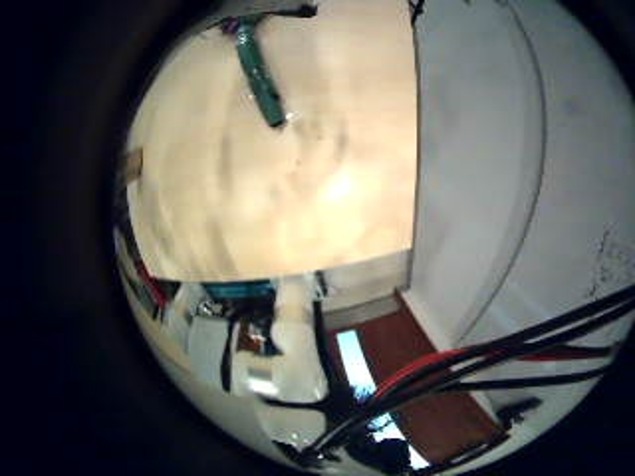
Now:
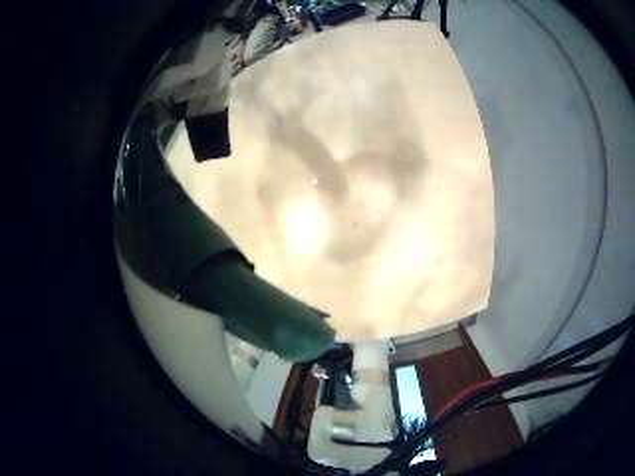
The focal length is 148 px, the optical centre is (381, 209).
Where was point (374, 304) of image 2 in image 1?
[290, 224]
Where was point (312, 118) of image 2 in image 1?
[265, 42]
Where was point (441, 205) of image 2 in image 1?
[362, 123]
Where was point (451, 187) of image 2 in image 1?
[374, 109]
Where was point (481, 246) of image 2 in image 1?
[400, 174]
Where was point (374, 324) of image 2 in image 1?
[292, 251]
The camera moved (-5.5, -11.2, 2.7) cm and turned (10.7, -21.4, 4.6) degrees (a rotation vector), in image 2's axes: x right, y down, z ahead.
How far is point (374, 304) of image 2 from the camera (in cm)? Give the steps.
In image 1: (290, 224)
Lens distortion: too large to triangulate
Depth by eye ≈ 29.6 cm
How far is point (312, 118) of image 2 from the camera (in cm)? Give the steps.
In image 1: (265, 42)
Lens distortion: too large to triangulate
Depth by eye ≈ 23.4 cm
